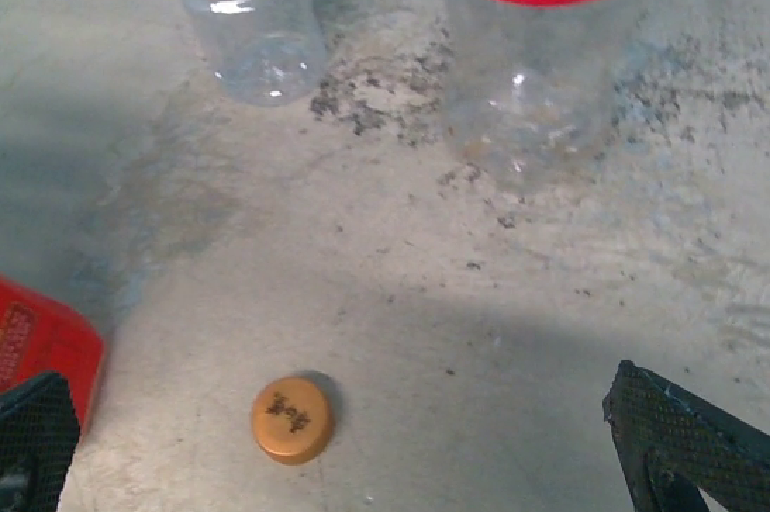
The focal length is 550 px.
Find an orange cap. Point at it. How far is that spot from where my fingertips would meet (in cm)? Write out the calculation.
Where the fingertips would meet: pixel (341, 399), depth ≈ 9.6 cm
Orange cap: pixel (292, 419), depth ≈ 19.9 cm
Ahead = object depth - fingertip depth = 19.9 - 9.6 = 10.3 cm
Right of the fingertips ≈ -1.6 cm
Down from the fingertips ≈ 4.3 cm
Total distance = √(ahead² + right² + down²) = √(10.3² + (-1.6)² + 4.3²) = 11.3 cm
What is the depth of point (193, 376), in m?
0.23
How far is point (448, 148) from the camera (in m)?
0.27
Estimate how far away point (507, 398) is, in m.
0.20
